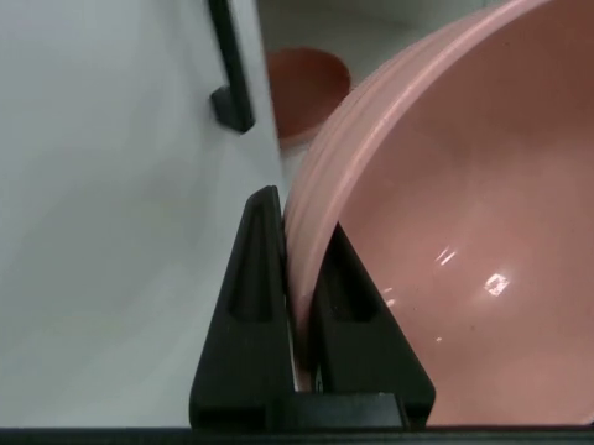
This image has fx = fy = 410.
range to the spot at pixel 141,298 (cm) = 22
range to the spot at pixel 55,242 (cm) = 16
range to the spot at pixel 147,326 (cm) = 23
